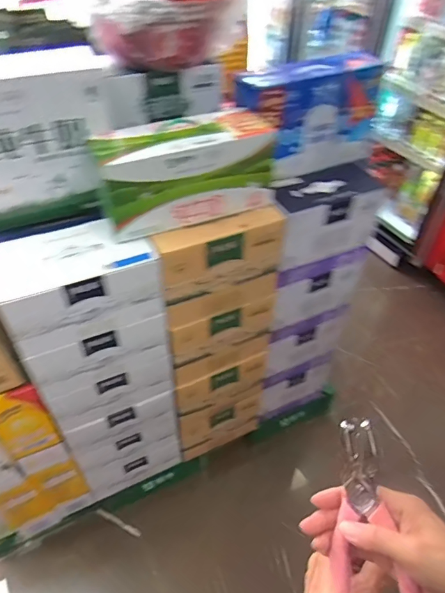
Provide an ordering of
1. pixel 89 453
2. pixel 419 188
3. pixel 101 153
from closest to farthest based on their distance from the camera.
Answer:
pixel 101 153
pixel 89 453
pixel 419 188

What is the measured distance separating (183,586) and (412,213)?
1.687m

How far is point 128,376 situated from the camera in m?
0.948

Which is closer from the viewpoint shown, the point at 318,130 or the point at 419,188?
the point at 318,130

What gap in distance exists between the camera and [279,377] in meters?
1.281

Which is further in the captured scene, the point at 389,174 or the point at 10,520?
the point at 389,174

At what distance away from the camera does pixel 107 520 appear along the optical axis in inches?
51.19

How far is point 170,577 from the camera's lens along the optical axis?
1.199 metres

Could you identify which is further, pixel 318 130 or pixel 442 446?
pixel 442 446

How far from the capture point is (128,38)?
0.776m

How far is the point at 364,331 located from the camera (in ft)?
5.735

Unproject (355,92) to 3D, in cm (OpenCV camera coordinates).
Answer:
(28.2, -43.3, 92.7)

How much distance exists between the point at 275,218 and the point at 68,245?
396 millimetres

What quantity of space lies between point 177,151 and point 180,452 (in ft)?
2.896

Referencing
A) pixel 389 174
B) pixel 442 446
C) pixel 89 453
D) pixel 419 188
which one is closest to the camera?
pixel 89 453

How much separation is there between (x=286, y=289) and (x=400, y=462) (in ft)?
2.633

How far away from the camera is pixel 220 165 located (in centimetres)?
78.6

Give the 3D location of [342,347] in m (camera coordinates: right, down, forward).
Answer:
(0.480, 0.207, 1.729)

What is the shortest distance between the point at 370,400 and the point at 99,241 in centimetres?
119.5

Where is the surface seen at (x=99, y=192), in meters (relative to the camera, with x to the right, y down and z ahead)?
(-0.225, -0.191, 0.792)

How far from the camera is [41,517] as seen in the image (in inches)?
47.09

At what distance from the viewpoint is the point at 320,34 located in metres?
2.067

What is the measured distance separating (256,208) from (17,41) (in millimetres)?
948
